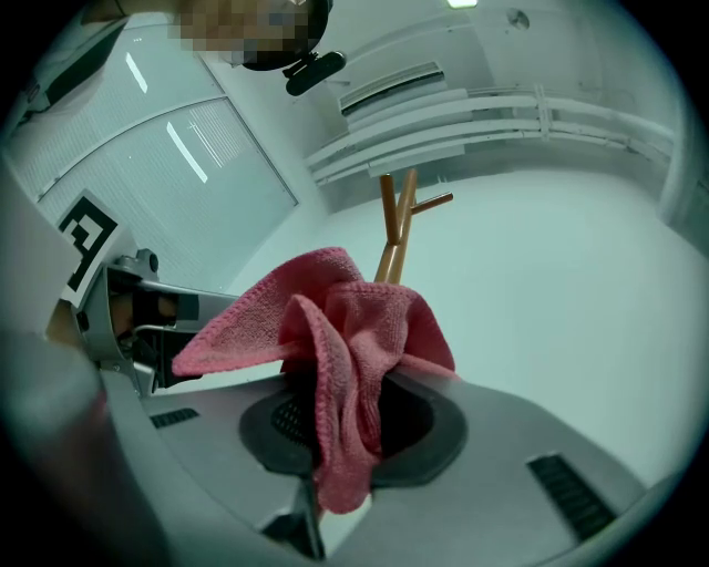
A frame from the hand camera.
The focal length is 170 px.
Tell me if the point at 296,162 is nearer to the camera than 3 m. yep
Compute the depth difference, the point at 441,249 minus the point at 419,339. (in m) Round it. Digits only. 0.57
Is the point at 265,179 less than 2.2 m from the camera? yep
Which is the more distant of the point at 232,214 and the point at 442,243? point at 232,214
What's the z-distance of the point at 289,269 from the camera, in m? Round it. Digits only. 0.10
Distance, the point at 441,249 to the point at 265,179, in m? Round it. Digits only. 1.23
